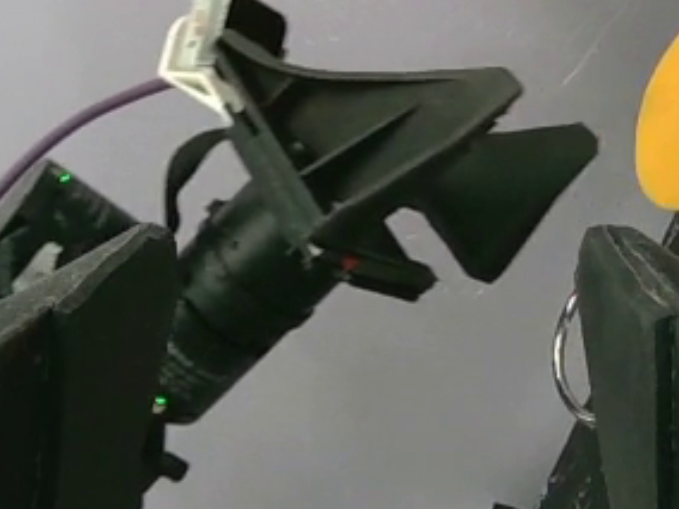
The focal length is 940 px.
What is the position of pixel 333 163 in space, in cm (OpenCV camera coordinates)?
(-0.2, -3.1, 32.0)

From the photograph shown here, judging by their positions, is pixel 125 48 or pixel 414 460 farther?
pixel 414 460

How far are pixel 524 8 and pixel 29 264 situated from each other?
21.39 inches

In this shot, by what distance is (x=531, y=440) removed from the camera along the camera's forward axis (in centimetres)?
87.5

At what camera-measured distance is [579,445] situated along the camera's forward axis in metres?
0.837

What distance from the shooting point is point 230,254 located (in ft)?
1.215

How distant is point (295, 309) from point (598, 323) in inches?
9.75

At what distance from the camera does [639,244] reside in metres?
0.127

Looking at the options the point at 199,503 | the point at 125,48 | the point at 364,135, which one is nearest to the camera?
the point at 364,135

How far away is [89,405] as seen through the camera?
0.112 metres

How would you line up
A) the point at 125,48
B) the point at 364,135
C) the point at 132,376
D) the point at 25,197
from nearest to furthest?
1. the point at 132,376
2. the point at 364,135
3. the point at 25,197
4. the point at 125,48

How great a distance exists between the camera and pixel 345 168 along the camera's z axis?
1.055 feet

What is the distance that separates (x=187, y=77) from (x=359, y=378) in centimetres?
47.8

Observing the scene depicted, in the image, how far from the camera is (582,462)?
2.692 ft

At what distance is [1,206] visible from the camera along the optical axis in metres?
0.360

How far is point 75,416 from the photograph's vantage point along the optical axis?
0.108m

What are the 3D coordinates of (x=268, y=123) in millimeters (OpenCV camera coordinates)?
(-25, -47, 333)

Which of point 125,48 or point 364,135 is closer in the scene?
point 364,135

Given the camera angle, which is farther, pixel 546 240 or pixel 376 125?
pixel 546 240

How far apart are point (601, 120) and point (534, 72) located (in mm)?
81

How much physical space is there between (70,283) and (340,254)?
0.700ft

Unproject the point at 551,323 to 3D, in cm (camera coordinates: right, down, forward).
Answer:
(19.2, 6.2, 85.2)

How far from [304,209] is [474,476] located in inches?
23.90
